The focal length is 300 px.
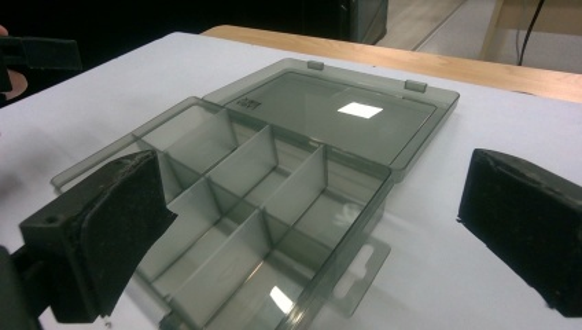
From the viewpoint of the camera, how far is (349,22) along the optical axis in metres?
1.462

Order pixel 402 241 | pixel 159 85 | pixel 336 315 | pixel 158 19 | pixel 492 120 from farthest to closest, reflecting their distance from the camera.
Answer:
pixel 158 19, pixel 159 85, pixel 492 120, pixel 402 241, pixel 336 315

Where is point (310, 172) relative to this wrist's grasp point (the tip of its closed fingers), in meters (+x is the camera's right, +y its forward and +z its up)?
(0.005, 0.086, 0.004)

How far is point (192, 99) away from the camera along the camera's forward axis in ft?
0.888

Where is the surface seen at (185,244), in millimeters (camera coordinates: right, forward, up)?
(-69, 196, -52)

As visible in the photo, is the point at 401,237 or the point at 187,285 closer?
the point at 187,285

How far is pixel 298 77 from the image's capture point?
36.2cm

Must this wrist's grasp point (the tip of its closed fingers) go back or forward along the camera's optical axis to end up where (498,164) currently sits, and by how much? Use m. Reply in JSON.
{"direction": "back", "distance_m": 0.042}

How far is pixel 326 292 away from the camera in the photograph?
133 mm

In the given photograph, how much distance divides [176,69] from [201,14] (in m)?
0.625

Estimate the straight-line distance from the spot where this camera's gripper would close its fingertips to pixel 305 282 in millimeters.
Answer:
84

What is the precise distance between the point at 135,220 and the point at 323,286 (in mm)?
91

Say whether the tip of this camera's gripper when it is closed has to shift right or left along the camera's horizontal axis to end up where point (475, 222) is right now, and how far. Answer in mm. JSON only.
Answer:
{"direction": "right", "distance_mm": 40}

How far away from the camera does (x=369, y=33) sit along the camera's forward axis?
5.846 feet

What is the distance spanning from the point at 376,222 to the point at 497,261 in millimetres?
69

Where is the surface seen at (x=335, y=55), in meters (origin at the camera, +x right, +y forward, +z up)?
(0.068, 0.444, 0.164)

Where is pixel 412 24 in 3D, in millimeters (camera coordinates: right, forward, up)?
(936, 2260, 1081)

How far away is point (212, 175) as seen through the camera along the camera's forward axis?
0.193 meters

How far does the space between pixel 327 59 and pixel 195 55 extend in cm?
21.0

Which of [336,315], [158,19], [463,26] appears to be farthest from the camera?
[463,26]

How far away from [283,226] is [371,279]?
0.050m

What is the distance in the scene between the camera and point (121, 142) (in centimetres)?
23.6

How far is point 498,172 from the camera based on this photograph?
6.9cm

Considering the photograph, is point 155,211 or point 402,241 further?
point 402,241

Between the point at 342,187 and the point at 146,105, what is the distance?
0.277 meters

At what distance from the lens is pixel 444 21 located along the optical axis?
2.208 meters

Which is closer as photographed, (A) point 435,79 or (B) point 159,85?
(A) point 435,79
